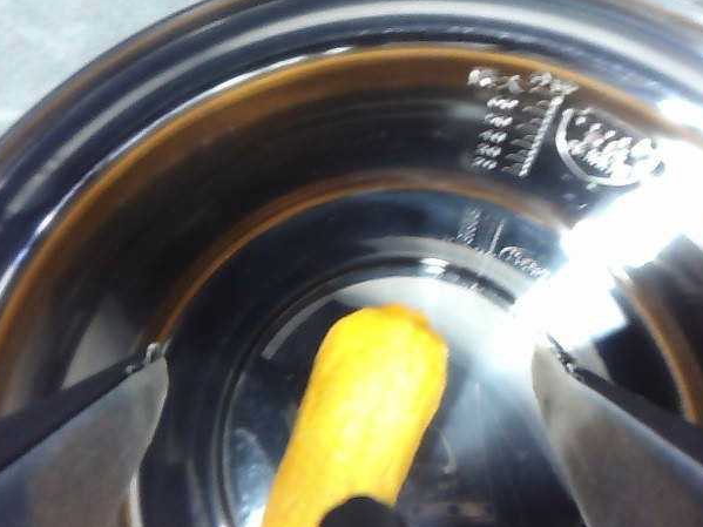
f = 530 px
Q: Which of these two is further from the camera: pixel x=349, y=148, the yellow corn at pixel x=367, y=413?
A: pixel x=349, y=148
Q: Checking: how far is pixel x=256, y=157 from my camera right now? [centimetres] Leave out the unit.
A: 16.5
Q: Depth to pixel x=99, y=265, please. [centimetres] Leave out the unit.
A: 15.3
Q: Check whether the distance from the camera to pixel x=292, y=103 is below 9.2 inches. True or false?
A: True.
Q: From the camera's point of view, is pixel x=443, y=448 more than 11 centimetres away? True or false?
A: True.
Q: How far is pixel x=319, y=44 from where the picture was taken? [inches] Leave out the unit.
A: 5.7
